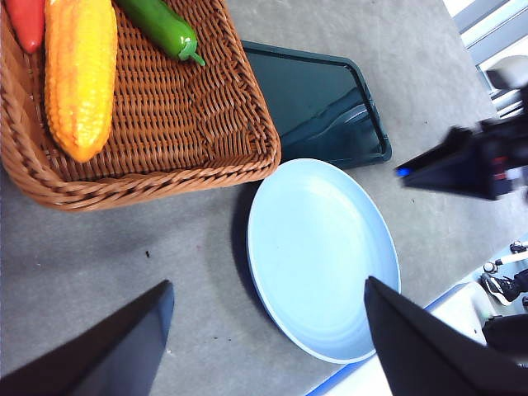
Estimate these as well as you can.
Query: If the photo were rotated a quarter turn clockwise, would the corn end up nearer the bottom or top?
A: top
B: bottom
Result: A
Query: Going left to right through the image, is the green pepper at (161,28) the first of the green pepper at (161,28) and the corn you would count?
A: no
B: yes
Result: A
